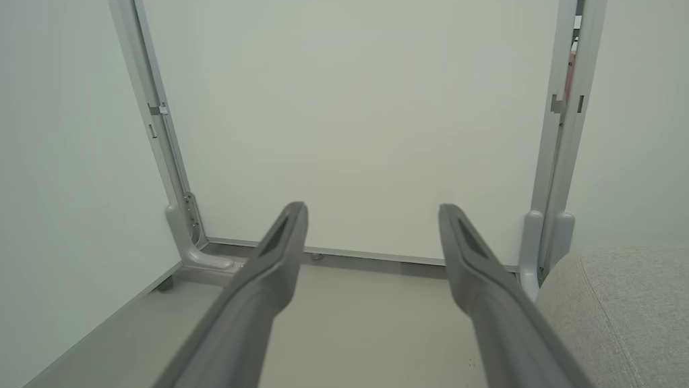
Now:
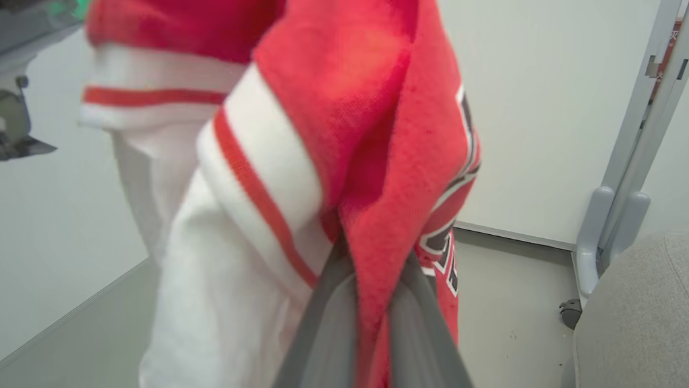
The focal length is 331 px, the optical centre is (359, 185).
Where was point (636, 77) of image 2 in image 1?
[544, 114]
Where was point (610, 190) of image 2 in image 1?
[539, 213]
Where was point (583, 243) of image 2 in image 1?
[524, 264]
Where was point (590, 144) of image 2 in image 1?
[516, 174]
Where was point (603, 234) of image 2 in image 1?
[540, 254]
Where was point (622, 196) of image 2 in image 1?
[550, 218]
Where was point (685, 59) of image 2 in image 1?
[581, 95]
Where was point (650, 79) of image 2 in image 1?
[556, 115]
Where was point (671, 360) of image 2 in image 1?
[592, 369]
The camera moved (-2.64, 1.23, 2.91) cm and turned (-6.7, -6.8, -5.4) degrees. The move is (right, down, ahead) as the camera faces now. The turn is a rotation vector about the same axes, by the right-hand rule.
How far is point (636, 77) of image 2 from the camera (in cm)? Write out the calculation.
Match in image 1: (544, 114)
Lens distortion: too large to triangulate
Estimated depth ≈ 58.6 cm
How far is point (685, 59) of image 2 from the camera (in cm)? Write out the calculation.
Match in image 1: (581, 95)
Lens distortion: too large to triangulate
Estimated depth ≈ 54.5 cm
